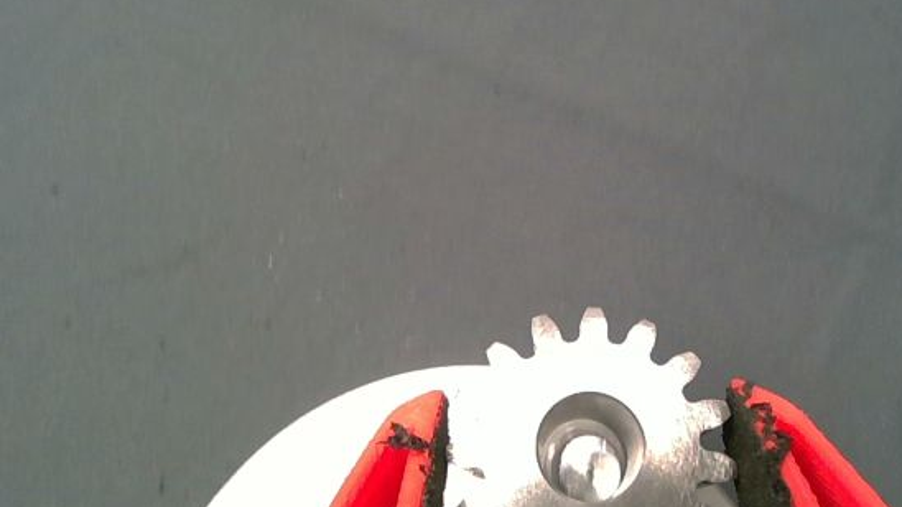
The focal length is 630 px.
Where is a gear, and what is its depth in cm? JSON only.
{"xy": [586, 453], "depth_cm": 9.8}
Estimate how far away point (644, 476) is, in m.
0.085
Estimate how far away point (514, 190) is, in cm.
16.4
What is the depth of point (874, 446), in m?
0.146
